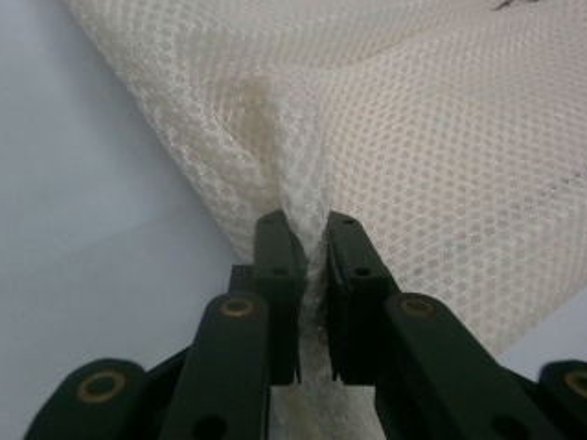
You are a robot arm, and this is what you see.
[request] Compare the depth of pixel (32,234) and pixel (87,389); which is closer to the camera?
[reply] Pixel (87,389)
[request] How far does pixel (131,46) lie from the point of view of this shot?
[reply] ~142 millimetres
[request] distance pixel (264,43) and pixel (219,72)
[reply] ~27 millimetres
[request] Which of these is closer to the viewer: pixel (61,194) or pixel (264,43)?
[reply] Pixel (61,194)
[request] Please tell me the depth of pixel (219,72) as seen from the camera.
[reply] ~157 millimetres
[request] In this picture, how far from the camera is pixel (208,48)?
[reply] ~159 millimetres
